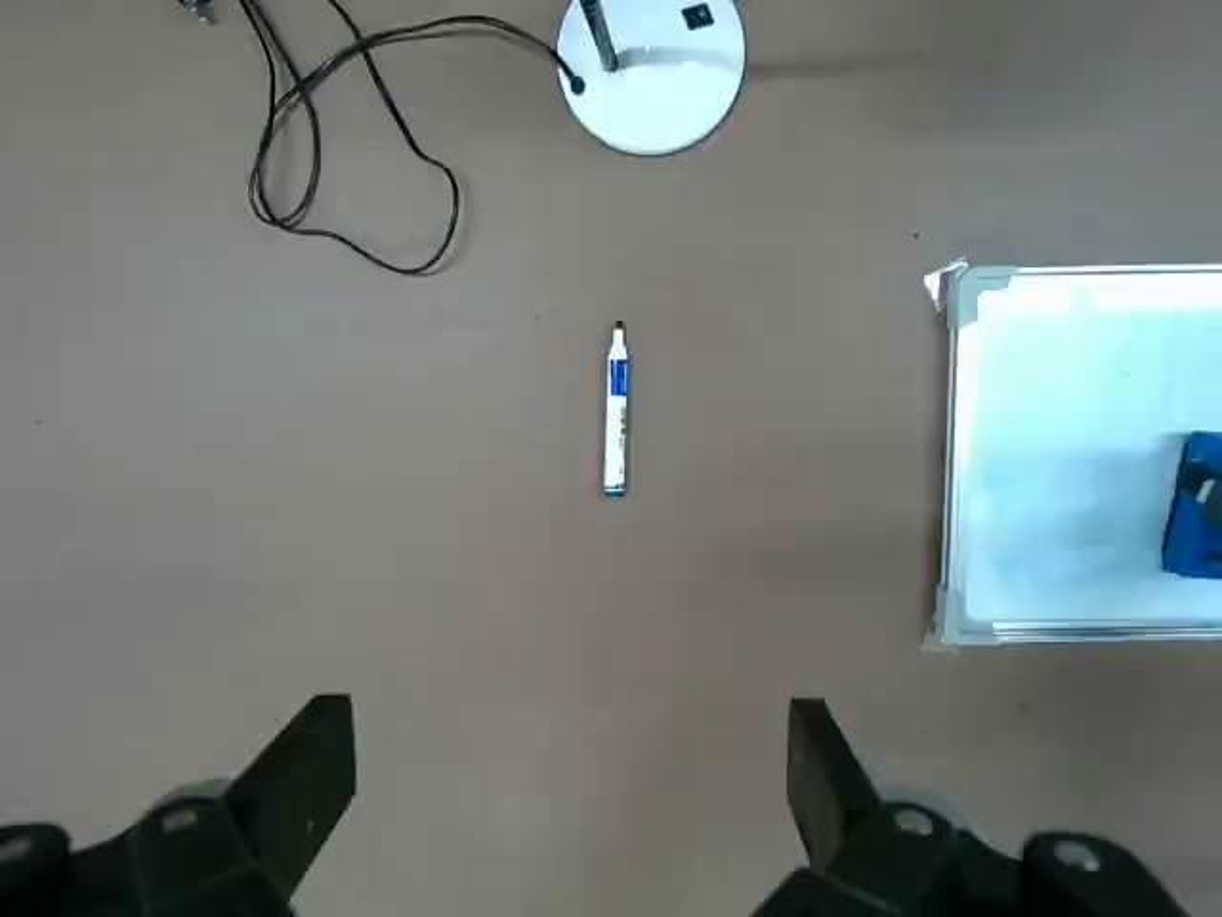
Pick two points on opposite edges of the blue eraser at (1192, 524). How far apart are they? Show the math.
True size ≈ 10.9 cm
Edge pixels: (1192, 434), (1192, 575)
Size in the image = 575 − 434 = 141 px
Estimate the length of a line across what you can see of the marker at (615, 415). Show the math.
True size ≈ 13.6 cm
Edge pixels: (614, 495), (618, 322)
Size in the image = √((618 − 614)² + (495 − 322)²) = 173 px
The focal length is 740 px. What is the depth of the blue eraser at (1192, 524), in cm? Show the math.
Distance from the camera = focal length × true size ÷ size in the image = 740 × 10.9 ÷ 141 = 57.2 cm
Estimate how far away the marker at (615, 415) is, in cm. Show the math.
Distance from the camera = focal length × true size ÷ size in the image = 740 × 13.6 ÷ 173 = 58.2 cm
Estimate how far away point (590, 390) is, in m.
0.587
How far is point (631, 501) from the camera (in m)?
0.597
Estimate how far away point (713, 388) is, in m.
0.584
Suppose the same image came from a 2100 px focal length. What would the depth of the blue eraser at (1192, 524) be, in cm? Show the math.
Distance from the camera = focal length × true size ÷ size in the image = 2100 × 10.9 ÷ 141 = 162.3 cm
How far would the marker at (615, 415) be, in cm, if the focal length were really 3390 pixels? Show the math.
Distance from the camera = focal length × true size ÷ size in the image = 3390 × 13.6 ÷ 173 = 266.5 cm
